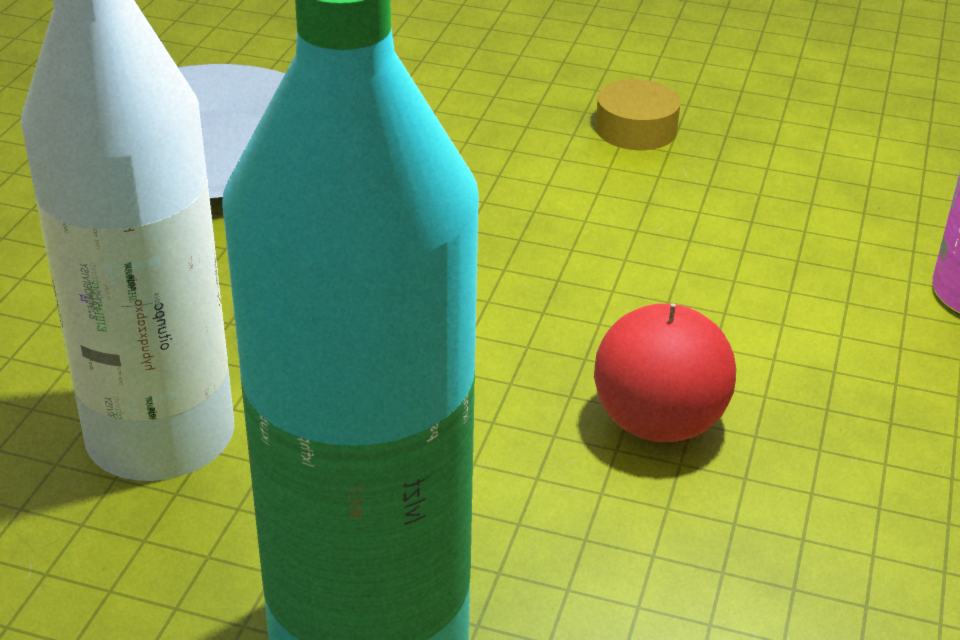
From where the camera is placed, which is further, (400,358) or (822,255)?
(822,255)

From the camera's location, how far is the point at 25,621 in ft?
2.136

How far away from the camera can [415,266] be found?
479 mm

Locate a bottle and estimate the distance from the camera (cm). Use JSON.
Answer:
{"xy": [356, 340], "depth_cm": 48.9}

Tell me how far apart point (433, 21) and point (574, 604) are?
1.930 ft

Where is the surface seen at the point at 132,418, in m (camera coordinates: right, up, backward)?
(-0.166, -0.047, -0.697)

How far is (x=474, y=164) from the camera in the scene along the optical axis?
96.1cm

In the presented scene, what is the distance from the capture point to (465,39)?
43.37 inches

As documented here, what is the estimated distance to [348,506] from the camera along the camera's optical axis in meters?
0.537

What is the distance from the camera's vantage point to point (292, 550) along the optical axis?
562 mm

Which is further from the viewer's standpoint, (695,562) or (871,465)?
(871,465)

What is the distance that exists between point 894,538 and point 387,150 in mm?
363

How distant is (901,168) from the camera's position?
96.7 centimetres

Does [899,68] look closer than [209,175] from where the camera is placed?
No

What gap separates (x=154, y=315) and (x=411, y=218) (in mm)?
228

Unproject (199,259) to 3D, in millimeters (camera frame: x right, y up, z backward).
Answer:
(-128, 28, -667)

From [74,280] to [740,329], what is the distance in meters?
0.372

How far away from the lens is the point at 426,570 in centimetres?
57.1
